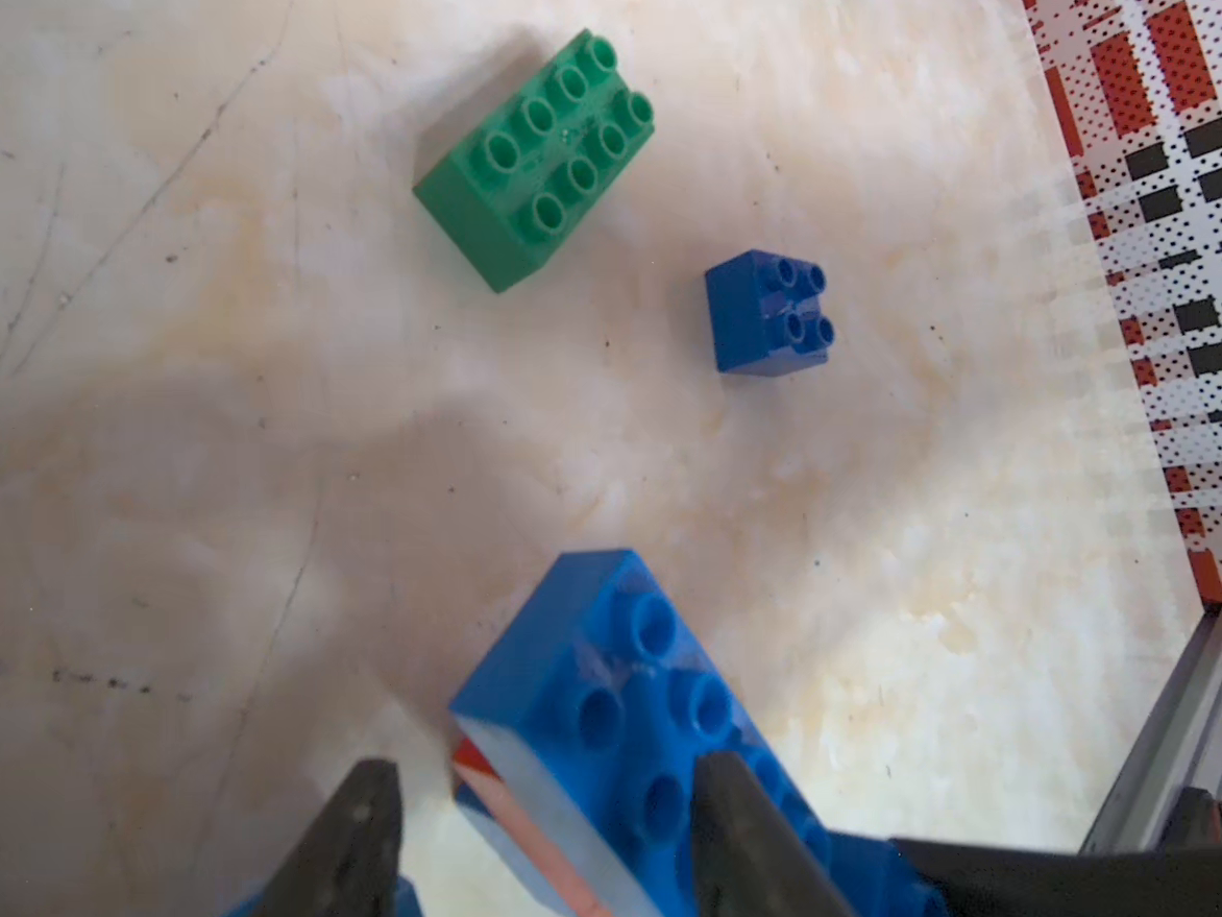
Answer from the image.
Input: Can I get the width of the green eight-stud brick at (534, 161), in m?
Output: 0.030 m, roughly.
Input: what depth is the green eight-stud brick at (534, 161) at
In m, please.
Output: Approximately 0.165 m.
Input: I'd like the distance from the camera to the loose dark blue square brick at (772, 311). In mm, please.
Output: It's about 213 mm away.
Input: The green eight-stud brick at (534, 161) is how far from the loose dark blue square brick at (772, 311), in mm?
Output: I get 90 mm.
